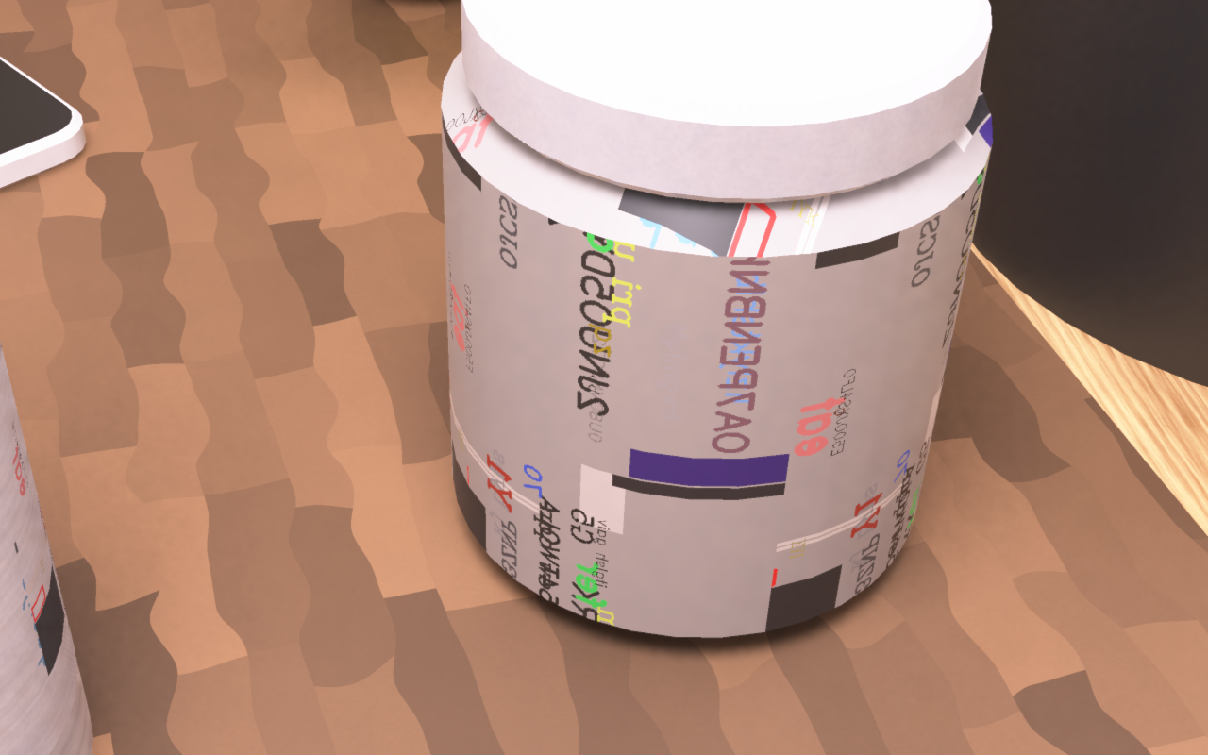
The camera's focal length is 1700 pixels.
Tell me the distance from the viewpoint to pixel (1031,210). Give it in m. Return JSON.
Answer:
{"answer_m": 0.349}
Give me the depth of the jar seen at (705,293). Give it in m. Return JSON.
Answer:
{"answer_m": 0.228}
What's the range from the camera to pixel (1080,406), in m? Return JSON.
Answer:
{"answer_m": 0.330}
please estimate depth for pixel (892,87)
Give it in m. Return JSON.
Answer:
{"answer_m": 0.221}
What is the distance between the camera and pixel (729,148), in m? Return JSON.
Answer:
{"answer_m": 0.218}
